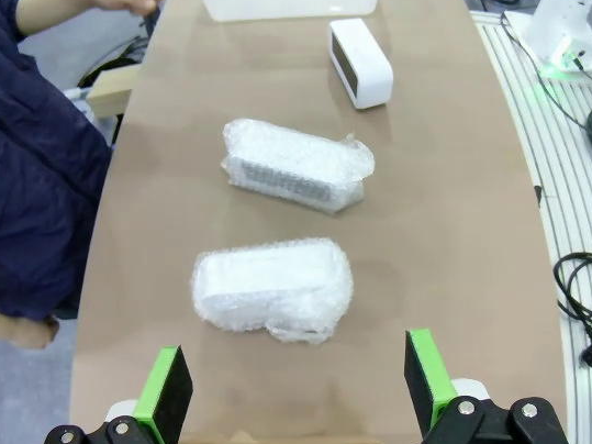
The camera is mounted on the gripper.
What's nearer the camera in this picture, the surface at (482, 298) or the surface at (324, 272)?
the surface at (324, 272)
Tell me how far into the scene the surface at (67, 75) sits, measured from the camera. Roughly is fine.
197cm
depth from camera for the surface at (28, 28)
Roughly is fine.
47cm
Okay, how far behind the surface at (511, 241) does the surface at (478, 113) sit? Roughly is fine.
8cm
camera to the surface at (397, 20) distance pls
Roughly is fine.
63cm
